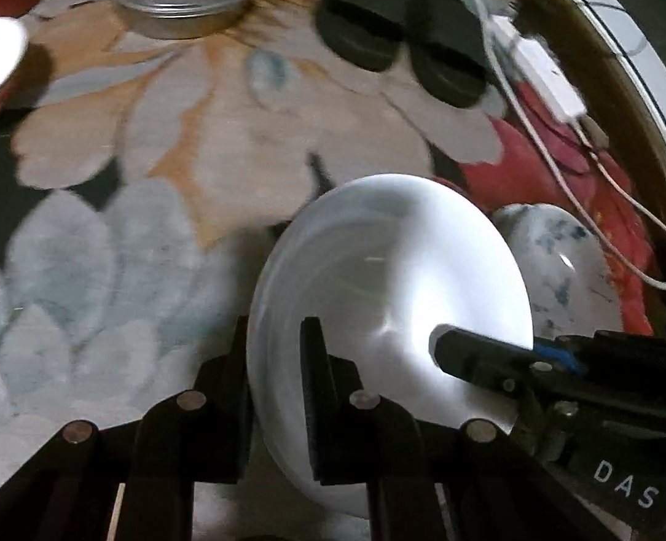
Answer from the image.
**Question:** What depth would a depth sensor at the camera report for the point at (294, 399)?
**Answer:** 0.117 m

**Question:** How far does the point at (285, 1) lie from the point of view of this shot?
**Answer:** 0.316 m

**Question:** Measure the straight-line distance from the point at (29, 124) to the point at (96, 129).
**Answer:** 0.060 m

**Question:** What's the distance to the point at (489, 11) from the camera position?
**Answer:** 0.459 m

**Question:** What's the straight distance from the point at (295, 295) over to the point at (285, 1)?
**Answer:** 0.342 m

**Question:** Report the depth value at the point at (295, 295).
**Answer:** 0.128 m

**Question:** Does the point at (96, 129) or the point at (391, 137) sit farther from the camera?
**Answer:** the point at (391, 137)

